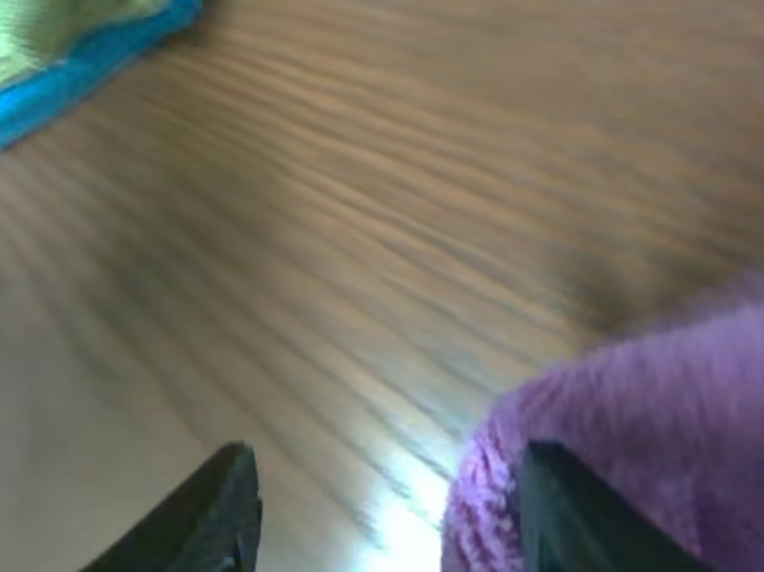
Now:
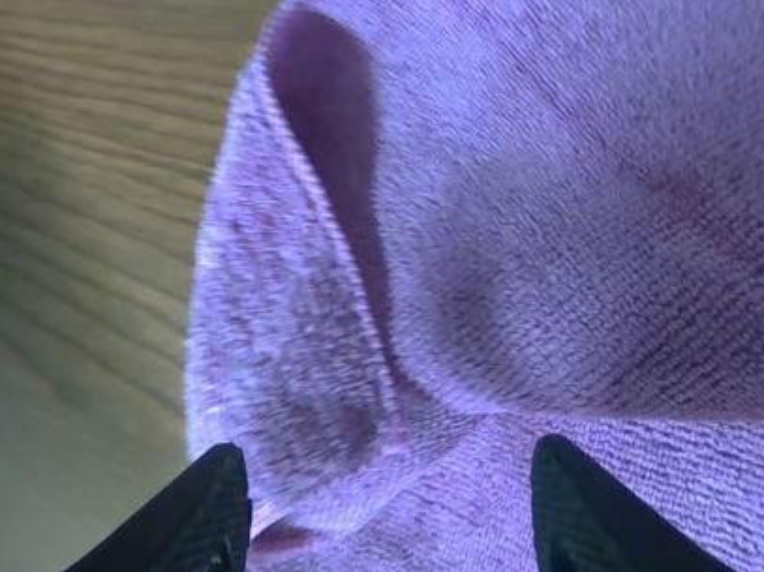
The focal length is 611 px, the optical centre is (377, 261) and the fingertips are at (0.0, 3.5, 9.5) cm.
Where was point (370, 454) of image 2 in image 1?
out of view
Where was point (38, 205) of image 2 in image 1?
[249, 244]
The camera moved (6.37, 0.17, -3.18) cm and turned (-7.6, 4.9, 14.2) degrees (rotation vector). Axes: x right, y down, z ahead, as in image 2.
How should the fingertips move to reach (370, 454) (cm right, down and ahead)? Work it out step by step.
Same point in image 1: out of view, so can't triangulate
Depth by eye: about 14.0 cm
Right of the camera = (x - centre x) * depth / focal length = (370 - 377) * 14.0 / 611 = -0.2 cm
Down from the camera = (y - centre y) * depth / focal length = (454 - 261) * 14.0 / 611 = 4.4 cm
From the fingertips = (right, down, depth) - fingertips = (-0.2, 4.4, 14.0) - (0.0, 3.5, 9.5) = (-0.2, 0.9, 4.5) cm
Between the fingers? no
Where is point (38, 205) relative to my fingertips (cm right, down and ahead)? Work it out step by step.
Same point in image 1: (249, 244)
Lens distortion: small
With the camera's turn undone = (249, 244) rotated by (7.6, -4.9, -14.2) degrees = (182, 201)
Disparity in x = 182 - 38 = 144 px
Pixels from centre = 182 - 377 = -195 px
Depth = (focal length * move right - pixels from centre * move ahead) / disparity = (611 * 6.37 - (-195) * (-3.18)) / 144 = (3892.07 - 620.1) / 144 = 3271.97 / 144 = 22.7 cm
Right of the camera = (x - centre x) * depth / focal length = (38 - 377) * 22.7 / 611 = -12.6 cm
Down from the camera = (y - centre y) * depth / focal length = (205 - 261) * 22.7 / 611 = -2.1 cm
From the fingertips = (right, down, depth) - fingertips = (-12.6, -2.1, 22.7) - (0.0, 3.5, 9.5) = (-12.6, -5.6, 13.2) cm
Between the fingers? no
